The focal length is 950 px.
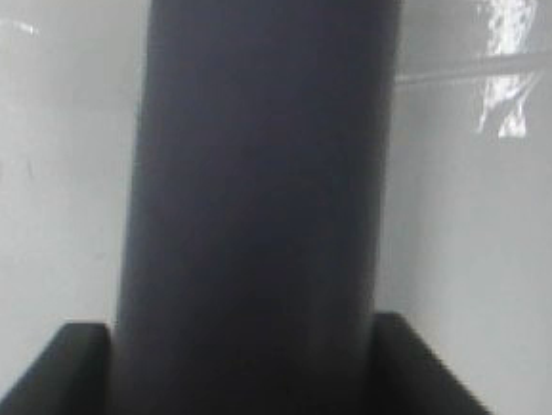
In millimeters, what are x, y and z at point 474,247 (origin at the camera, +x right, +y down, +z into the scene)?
(45, 9, 221)

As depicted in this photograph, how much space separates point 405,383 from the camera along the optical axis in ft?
0.331

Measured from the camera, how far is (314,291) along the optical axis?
0.103 m

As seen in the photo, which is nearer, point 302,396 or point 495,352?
point 302,396

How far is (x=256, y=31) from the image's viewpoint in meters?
0.103

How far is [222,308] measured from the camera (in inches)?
3.97

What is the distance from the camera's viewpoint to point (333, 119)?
105 mm

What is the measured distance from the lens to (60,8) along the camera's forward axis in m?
0.201

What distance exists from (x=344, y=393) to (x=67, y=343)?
0.031 meters

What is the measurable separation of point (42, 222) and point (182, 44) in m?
0.115

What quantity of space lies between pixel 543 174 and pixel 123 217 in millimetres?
95

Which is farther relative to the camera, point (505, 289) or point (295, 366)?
point (505, 289)

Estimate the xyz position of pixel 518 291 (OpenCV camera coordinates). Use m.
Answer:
(0.055, 0.019, 0.224)

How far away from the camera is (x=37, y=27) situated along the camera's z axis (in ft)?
0.661

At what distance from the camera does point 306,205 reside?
0.103 meters

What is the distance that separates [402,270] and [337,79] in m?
0.121

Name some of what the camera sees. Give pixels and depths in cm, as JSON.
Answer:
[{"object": "brush", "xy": [266, 197], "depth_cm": 10.2}]
